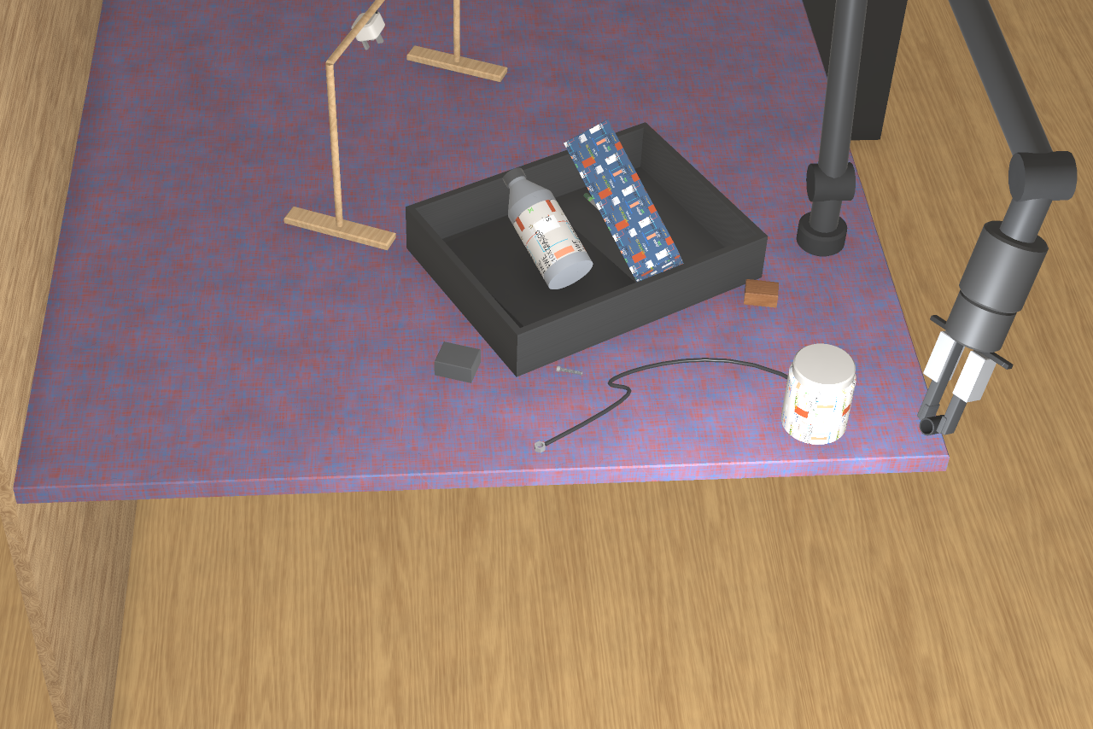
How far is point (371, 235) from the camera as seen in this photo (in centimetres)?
254.4

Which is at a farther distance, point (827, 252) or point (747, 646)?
point (747, 646)

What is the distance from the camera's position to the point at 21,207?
229.7 cm

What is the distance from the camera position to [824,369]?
2.237 meters

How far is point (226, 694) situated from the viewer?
288.8 centimetres

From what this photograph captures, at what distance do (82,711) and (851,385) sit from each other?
47.50 inches

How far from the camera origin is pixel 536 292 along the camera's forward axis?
2.441m

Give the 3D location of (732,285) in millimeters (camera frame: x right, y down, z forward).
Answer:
(257, -109, 2497)

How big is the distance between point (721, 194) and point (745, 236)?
75 mm

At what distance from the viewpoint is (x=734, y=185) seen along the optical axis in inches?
105.12

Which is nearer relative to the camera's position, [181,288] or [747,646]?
[181,288]

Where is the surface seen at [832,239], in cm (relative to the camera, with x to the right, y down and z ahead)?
(40.2, -17.6, 253.6)

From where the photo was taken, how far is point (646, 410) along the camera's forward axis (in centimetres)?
232.7

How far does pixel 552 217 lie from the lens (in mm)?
2415

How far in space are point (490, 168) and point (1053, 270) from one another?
4.999 ft

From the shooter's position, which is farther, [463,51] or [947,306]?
[947,306]

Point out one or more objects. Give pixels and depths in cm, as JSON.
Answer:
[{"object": "block", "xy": [457, 362], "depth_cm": 234.3}]

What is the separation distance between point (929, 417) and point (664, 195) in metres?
0.708
